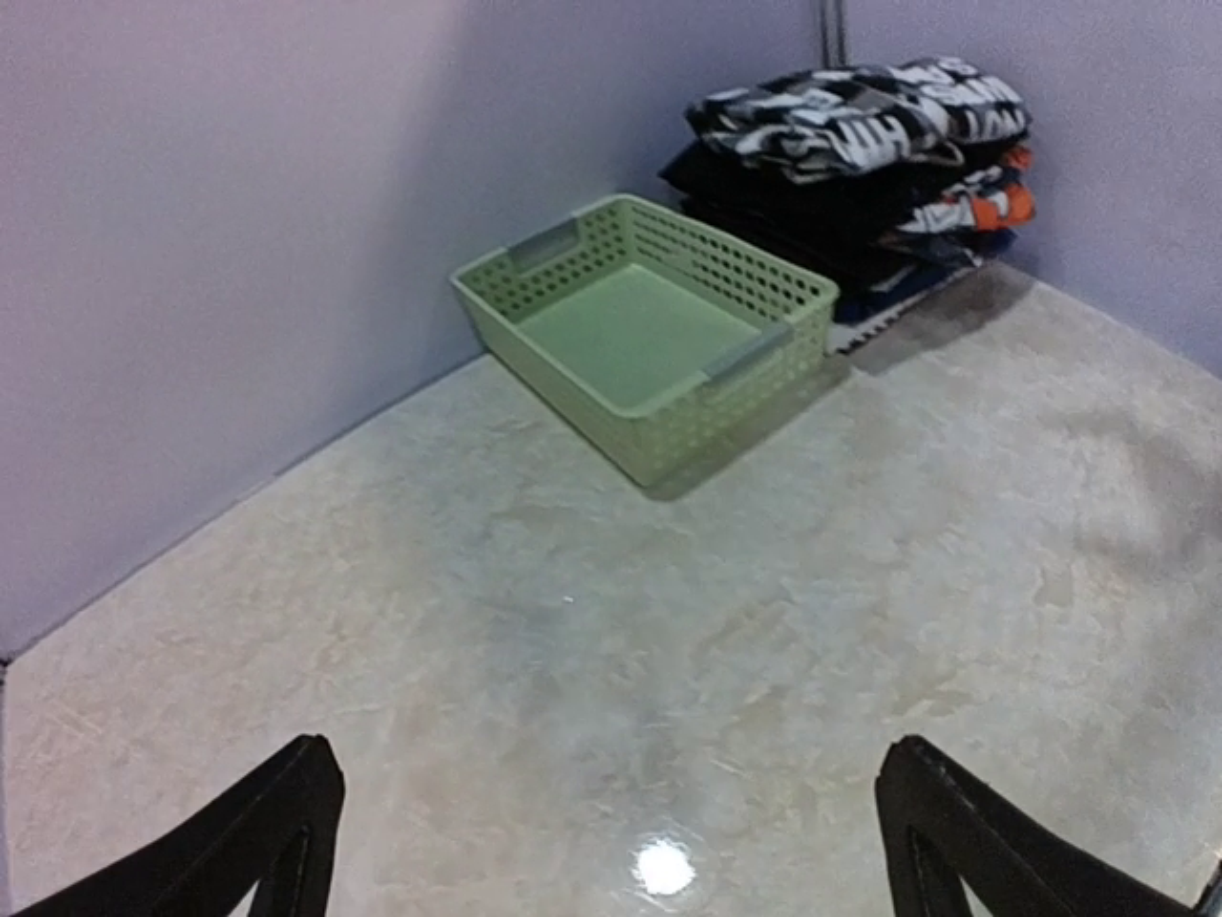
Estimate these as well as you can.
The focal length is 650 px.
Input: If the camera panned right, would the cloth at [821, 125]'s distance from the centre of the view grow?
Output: no
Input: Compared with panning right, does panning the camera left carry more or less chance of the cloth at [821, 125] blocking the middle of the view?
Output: less
